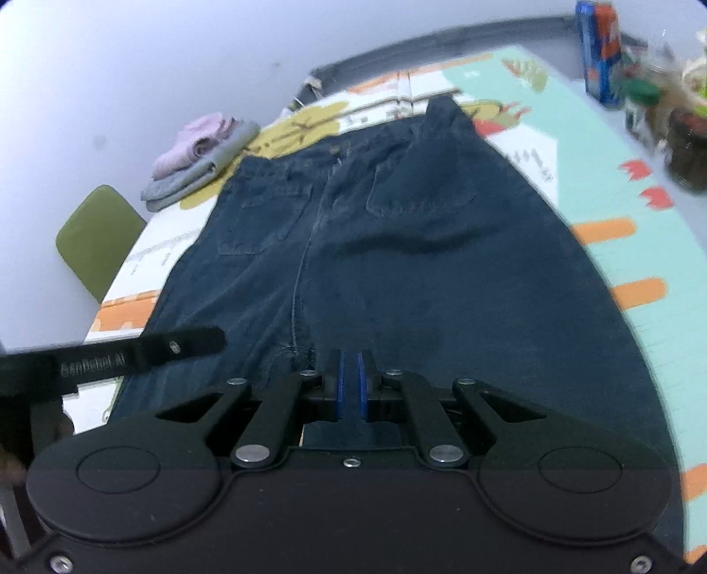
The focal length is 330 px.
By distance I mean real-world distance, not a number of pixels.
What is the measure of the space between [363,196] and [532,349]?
21.9 centimetres

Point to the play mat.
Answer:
(619, 146)

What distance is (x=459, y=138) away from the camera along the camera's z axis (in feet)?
1.096

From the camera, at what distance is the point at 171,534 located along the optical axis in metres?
0.035

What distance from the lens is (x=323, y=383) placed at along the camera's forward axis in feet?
0.337

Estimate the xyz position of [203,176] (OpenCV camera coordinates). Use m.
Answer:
(-0.278, -0.219, 0.583)

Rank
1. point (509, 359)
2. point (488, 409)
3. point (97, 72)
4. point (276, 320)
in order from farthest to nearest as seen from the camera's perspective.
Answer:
point (97, 72) > point (276, 320) > point (509, 359) > point (488, 409)

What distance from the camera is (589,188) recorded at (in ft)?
0.838

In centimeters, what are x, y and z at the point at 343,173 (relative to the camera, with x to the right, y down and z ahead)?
(-0.4, -13.2, 36.7)

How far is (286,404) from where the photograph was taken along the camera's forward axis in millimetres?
79

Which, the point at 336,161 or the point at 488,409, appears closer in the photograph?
the point at 488,409

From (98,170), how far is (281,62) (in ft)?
3.477

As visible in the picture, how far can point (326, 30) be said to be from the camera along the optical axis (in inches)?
49.91

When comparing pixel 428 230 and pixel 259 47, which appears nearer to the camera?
pixel 428 230

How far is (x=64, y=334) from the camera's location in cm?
103.3

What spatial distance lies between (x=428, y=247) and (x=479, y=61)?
535mm

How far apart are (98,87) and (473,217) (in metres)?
1.855

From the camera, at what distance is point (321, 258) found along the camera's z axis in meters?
0.297
